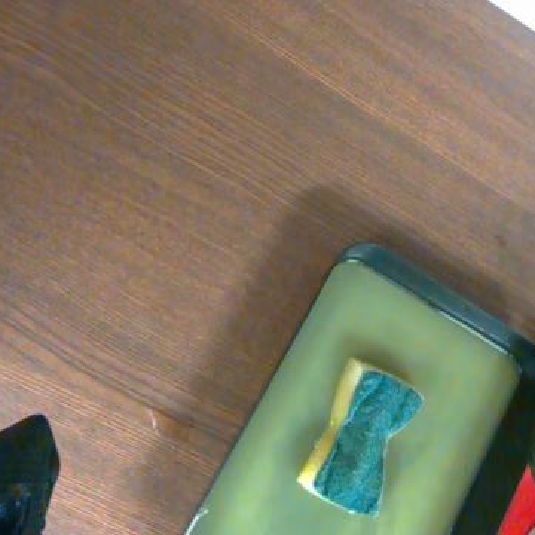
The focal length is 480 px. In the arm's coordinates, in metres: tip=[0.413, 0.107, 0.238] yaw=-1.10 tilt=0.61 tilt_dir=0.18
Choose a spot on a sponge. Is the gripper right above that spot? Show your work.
Sponge: at (376, 406)
Where the gripper would land: (226, 358)
Offset right in the picture: about 0.100 m
Offset up in the picture: about -0.031 m
Picture right, in the arm's axes = (cos(yaw), sin(yaw)) = (cos(-1.10), sin(-1.10)) = (0.454, -0.891)
Picture up, in the arm's axes = (-sin(yaw), cos(yaw)) = (0.891, 0.454)
Move = offset right * picture right + offset up * picture up = 0.100 * (0.454, -0.891) + (-0.031) * (0.891, 0.454) = (0.018, -0.103) m
New position = tip + move = (0.413, 0.107) + (0.018, -0.103) = (0.431, 0.004) m
Distance to move = sqrt(0.018^2 + (-0.103)^2) = 0.105 m
Lined up (within 0.02 m)? 0.105 >= 0.02, so no
